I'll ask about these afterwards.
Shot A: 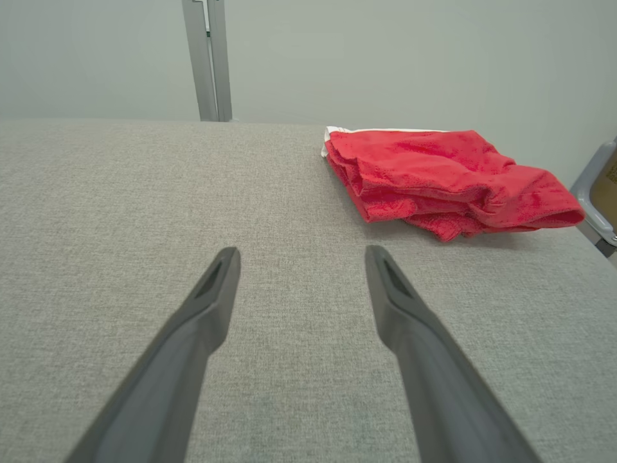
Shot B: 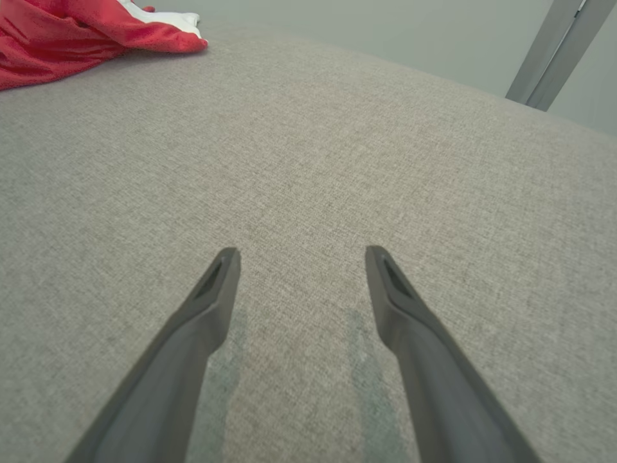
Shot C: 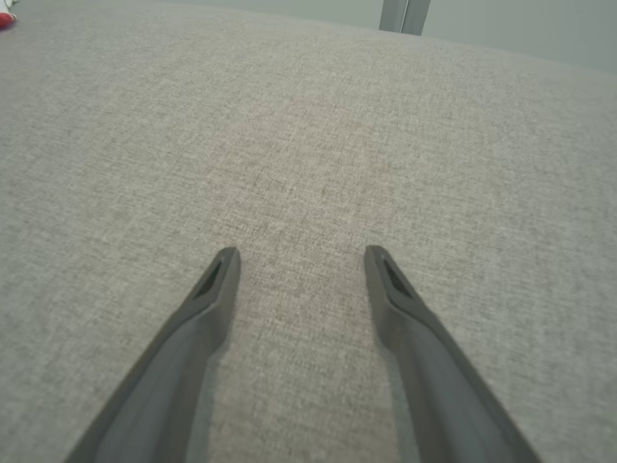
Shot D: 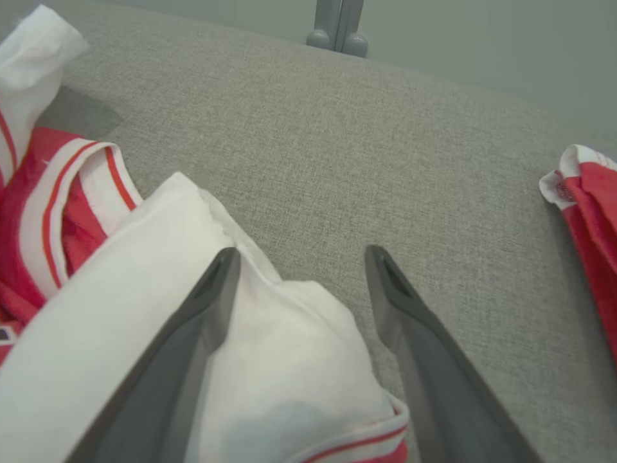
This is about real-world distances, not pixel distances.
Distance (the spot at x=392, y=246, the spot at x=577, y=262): 10.3 cm
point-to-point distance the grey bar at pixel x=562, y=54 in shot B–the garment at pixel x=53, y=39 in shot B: 60.0 cm
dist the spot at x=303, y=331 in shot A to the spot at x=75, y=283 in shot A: 14.1 cm
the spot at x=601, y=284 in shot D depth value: 14.8 cm
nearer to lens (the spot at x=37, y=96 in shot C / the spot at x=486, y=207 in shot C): the spot at x=486, y=207 in shot C
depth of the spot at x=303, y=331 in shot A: 18.2 cm
